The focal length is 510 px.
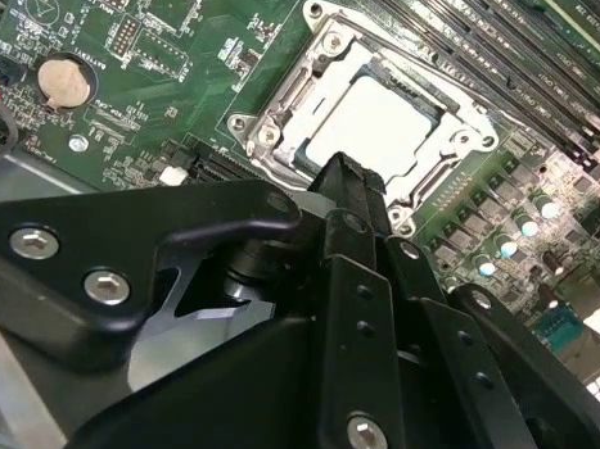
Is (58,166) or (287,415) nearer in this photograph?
(287,415)

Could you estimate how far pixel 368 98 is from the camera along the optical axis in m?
0.206

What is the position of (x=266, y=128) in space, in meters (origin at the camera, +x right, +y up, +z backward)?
(-0.014, 0.040, -0.213)

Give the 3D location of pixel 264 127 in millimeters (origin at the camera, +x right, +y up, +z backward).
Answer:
(-15, 41, -213)

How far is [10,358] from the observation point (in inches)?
2.76

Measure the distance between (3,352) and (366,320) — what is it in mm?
55

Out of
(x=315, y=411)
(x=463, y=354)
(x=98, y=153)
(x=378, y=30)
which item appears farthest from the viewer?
(x=98, y=153)

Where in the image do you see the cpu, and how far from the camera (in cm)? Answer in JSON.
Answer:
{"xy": [373, 123], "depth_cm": 21.2}

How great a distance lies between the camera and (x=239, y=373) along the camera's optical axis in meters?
0.075

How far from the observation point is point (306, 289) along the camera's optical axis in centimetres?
10.7

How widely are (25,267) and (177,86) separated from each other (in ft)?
0.511

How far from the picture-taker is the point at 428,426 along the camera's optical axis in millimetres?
80

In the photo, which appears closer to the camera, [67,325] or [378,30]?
[67,325]

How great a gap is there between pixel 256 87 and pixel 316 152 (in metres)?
0.037

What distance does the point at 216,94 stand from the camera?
21.3 centimetres

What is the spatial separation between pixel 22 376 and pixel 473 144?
19.6 cm

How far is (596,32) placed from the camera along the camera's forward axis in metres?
0.200

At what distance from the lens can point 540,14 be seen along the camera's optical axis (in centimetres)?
19.5
